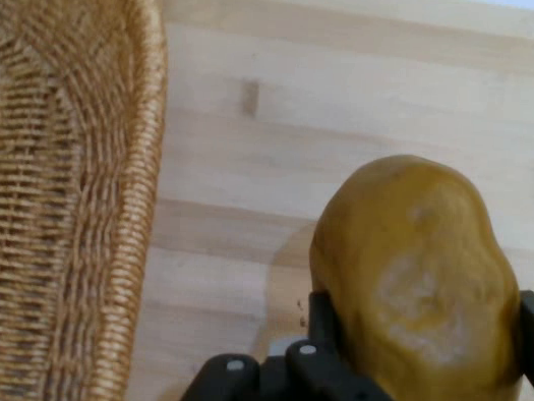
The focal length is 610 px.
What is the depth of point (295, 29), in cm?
32.1
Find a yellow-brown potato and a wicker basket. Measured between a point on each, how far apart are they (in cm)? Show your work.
Yellow-brown potato: pixel (411, 264), depth ≈ 15.9 cm
Wicker basket: pixel (74, 43), depth ≈ 29.4 cm
Gap across the image ≈ 16.7 cm
Depth gap = 29.4 - 15.9 = 13.5 cm
Total distance = √(gap across the image² + depth gap²) = √(16.7² + 13.5²) = 21.5 cm
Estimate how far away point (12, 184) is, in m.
0.273
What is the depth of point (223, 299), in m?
0.263
